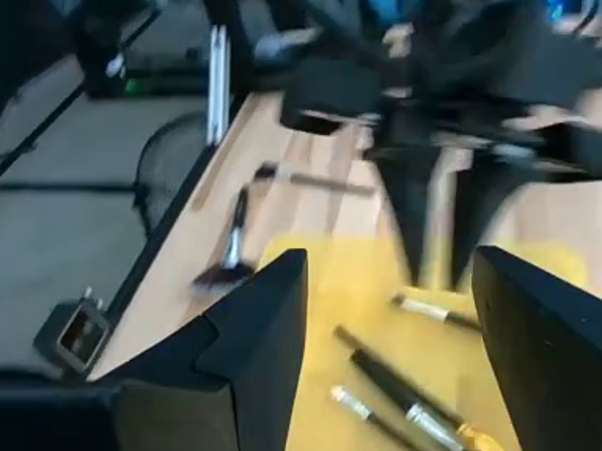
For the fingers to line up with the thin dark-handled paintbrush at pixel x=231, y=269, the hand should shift 0.131 m to the left.
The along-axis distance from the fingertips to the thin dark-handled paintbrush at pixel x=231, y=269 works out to 0.348 m.
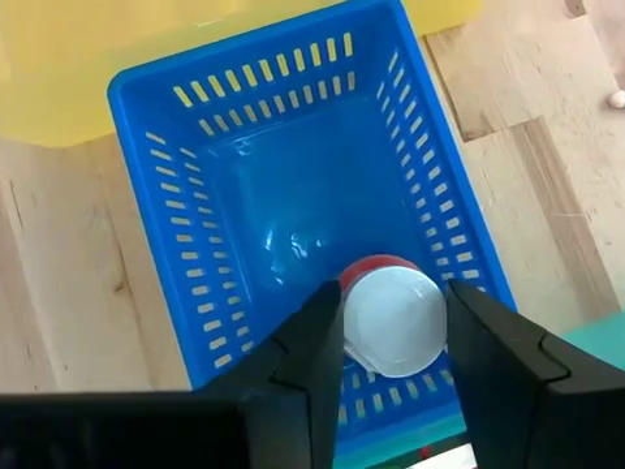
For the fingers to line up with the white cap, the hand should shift 0.003 m to the left.
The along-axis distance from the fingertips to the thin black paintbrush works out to 0.129 m.
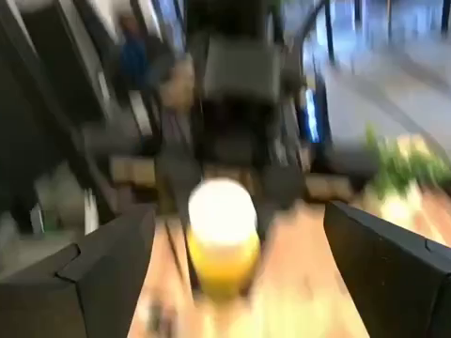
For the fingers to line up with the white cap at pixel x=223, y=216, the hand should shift 0.009 m to the left.
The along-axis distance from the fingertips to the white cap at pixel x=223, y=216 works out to 0.015 m.
